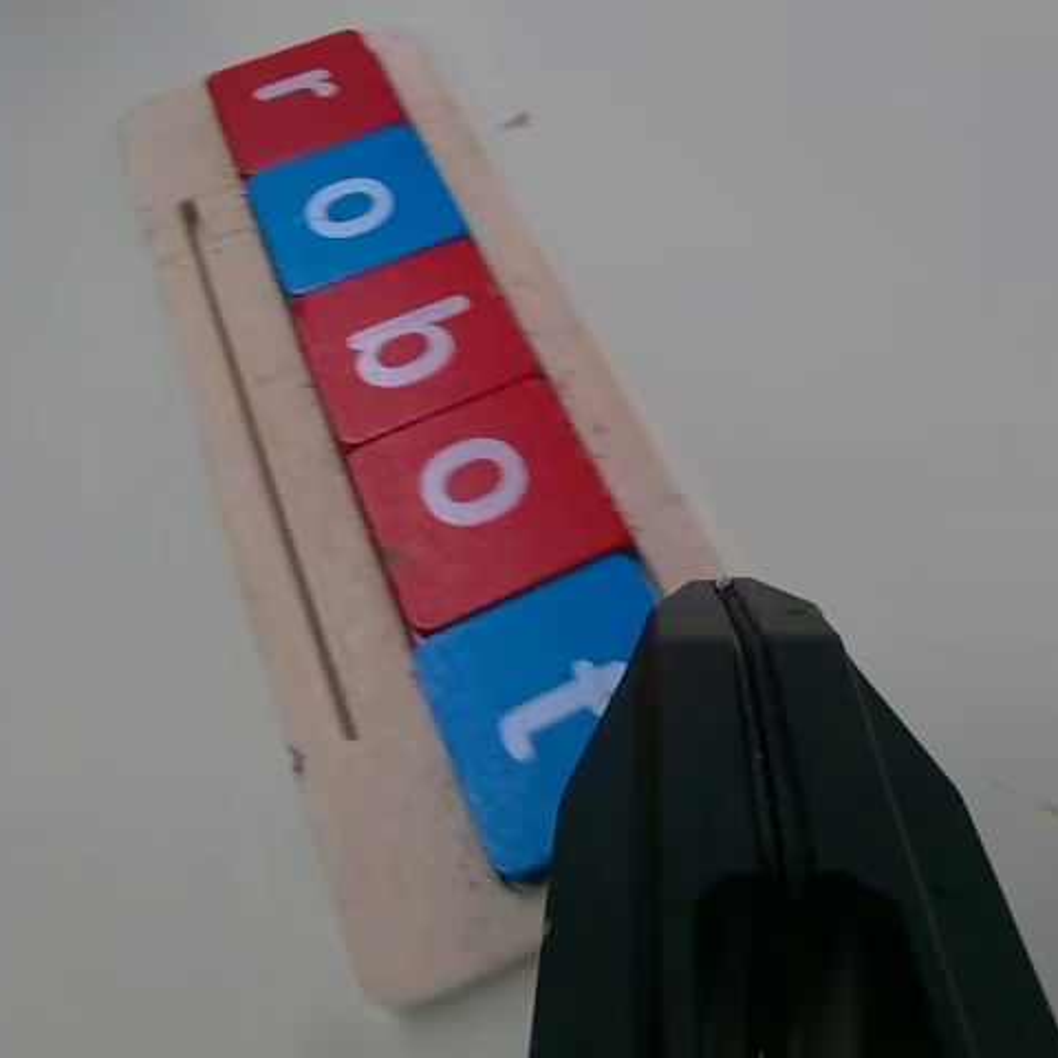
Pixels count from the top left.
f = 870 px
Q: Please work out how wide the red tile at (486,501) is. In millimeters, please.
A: 31 millimeters
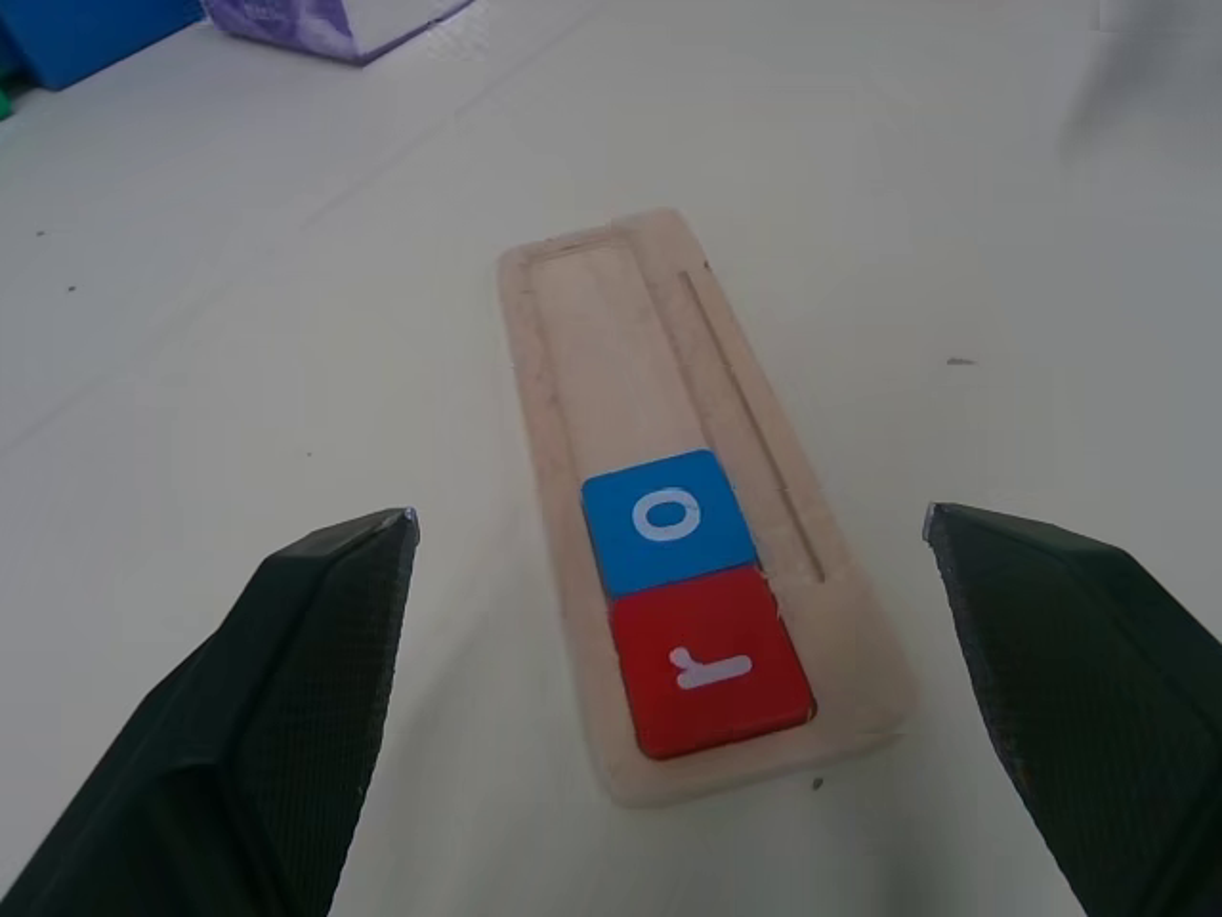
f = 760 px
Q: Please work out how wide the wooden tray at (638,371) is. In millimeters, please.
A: 60 millimeters
